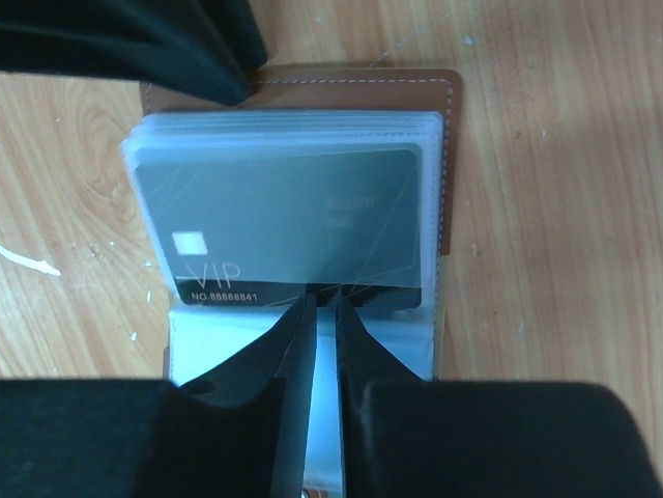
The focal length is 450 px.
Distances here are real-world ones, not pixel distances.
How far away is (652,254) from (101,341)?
0.685ft

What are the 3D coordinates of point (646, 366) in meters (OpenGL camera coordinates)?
(0.107, -0.040, -0.148)

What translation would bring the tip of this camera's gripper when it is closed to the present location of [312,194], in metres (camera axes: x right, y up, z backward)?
(-0.003, 0.035, 0.018)

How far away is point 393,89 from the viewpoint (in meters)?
0.135

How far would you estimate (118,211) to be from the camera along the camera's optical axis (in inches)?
6.63

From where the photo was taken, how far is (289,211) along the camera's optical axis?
13.5 centimetres

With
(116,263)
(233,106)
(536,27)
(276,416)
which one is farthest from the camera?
(116,263)

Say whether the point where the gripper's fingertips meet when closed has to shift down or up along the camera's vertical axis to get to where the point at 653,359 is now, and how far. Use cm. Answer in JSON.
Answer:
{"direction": "down", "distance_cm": 1.8}

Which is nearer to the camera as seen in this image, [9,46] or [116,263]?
[9,46]

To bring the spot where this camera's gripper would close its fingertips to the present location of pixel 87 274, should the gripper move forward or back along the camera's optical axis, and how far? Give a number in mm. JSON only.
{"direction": "forward", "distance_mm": 31}

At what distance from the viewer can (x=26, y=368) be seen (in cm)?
20.4

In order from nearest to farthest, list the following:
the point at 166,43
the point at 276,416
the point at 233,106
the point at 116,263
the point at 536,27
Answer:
the point at 276,416, the point at 166,43, the point at 536,27, the point at 233,106, the point at 116,263

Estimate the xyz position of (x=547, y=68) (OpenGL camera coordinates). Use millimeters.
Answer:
(62, 52, -126)

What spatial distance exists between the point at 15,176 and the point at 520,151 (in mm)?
184

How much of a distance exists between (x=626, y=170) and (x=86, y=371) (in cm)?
22.1

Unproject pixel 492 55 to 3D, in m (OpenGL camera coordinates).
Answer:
(0.047, 0.056, -0.128)

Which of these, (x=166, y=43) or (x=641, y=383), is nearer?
(x=166, y=43)

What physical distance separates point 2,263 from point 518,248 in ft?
0.666

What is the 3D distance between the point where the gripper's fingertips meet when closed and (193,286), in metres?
0.046

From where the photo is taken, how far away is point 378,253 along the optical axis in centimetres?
13.7

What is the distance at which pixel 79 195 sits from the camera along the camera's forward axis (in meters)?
0.169

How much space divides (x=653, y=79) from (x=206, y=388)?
0.140 meters

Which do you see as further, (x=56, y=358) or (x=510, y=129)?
(x=56, y=358)

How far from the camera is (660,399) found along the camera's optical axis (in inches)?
5.92

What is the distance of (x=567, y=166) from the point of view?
0.436 ft

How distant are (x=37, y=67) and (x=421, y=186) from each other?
0.328 ft

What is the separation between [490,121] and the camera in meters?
0.133
